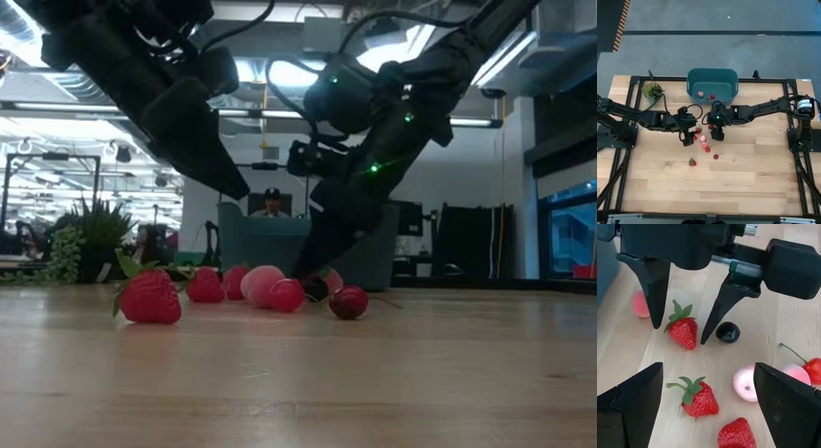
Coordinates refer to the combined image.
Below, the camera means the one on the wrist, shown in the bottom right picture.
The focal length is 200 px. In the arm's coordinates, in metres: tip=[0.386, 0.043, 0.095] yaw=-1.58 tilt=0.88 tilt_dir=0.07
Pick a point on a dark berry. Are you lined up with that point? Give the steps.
Dark berry: at (727, 332)
Where the gripper would land if lowered vertically: (710, 404)
Error right in the picture ~ 0.021 m
Error up in the picture ~ 0.072 m
Picture right, in the arm's axes = (cos(yaw), sin(yaw)) = (cos(-1.58), sin(-1.58)) = (-0.009, -1.000)
Picture up, in the arm's axes = (-sin(yaw), cos(yaw)) = (1.000, -0.009)
Move = error right * picture right + error up * picture up = 0.021 * (-0.009, -1.000) + 0.072 * (1.000, -0.009) = (0.072, -0.022) m
New position = tip + move = (0.386, 0.043) + (0.072, -0.022) = (0.458, 0.021) m
Length of the move = sqrt(0.072**2 + (-0.022)**2) = 0.075 m
Lined up (within 0.02 m)? 0.075 >= 0.02, so no
